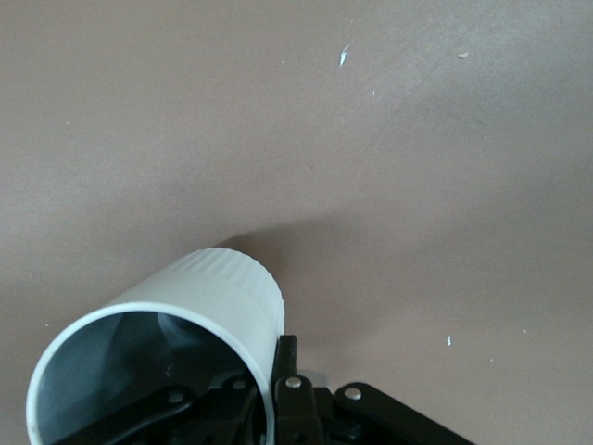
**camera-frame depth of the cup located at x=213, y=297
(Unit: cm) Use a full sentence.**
From the viewpoint of this photo, the cup located at x=213, y=297 is 12.7 cm away.

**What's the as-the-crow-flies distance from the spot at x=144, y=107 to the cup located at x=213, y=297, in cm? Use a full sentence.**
The 3D distance between the spot at x=144, y=107 and the cup located at x=213, y=297 comes to 13.5 cm.

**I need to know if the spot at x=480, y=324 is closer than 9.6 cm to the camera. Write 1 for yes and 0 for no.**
0

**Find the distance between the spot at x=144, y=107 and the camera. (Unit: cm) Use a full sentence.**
The spot at x=144, y=107 lies at roughly 20.5 cm from the camera.

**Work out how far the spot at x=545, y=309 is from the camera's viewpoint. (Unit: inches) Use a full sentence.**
In camera coordinates, the spot at x=545, y=309 has a depth of 8.5 in.

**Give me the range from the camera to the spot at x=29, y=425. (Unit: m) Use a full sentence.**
The spot at x=29, y=425 lies at roughly 0.115 m from the camera.

